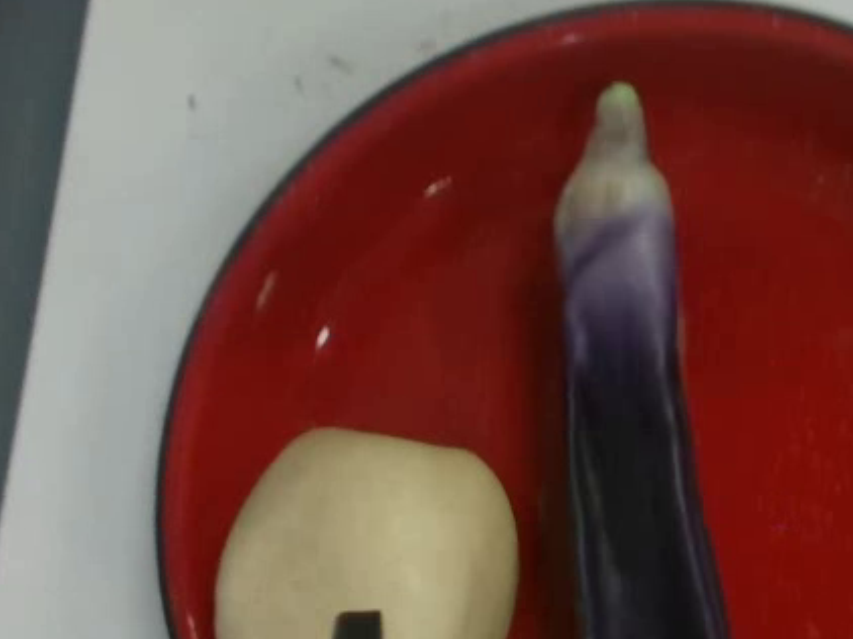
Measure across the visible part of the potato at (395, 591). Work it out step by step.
Physical size ≈ 6.9 cm
Edge pixels: (229, 539), (507, 627)
Apparent size = √((507 − 229)² + (627 − 539)²) = 292 px
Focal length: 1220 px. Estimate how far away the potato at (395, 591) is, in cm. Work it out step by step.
Depth = focal length × physical size ÷ apparent size = 1220 × 6.9 ÷ 292 = 28.8 cm
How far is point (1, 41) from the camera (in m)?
0.373
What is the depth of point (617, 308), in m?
0.288
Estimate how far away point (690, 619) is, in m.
0.276
